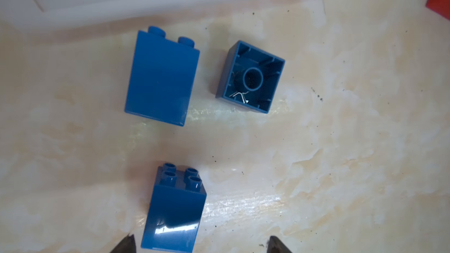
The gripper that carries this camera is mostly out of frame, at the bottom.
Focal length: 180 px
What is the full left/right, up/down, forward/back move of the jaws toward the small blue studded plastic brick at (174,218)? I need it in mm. left: 16 mm / up: 2 mm / forward: 13 mm
